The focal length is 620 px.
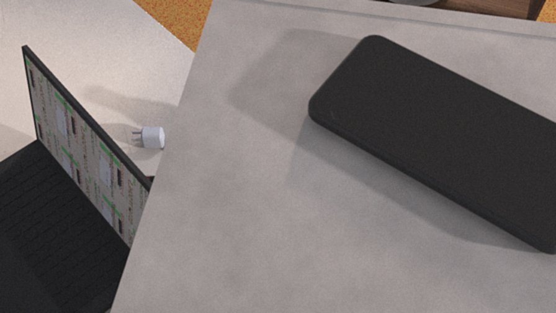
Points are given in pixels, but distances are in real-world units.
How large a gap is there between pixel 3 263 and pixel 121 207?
0.202m

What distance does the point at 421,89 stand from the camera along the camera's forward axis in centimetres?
35.1

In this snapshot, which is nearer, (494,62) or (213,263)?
(213,263)

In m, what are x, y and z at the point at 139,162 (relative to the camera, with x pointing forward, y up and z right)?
(0.991, -0.009, -0.219)

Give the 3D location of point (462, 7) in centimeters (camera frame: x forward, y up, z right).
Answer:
(173.0, 41.4, 51.2)

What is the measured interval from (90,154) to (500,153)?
0.634m

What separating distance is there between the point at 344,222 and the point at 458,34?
150 millimetres

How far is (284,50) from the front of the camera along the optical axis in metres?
0.377

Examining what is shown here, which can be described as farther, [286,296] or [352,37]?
[352,37]

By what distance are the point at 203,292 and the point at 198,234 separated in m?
0.030

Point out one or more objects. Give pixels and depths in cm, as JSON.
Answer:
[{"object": "charger", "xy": [151, 137], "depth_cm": 97.7}, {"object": "laptop", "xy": [65, 207], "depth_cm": 93.3}]

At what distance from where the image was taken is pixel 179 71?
42.98 inches

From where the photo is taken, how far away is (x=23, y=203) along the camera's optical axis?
3.072 ft

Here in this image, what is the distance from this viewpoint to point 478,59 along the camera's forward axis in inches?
14.70

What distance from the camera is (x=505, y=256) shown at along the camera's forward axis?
0.305 metres

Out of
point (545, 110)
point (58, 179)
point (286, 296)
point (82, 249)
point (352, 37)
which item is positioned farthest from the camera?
point (58, 179)

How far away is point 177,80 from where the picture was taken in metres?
1.081

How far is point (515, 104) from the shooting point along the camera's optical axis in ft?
1.132
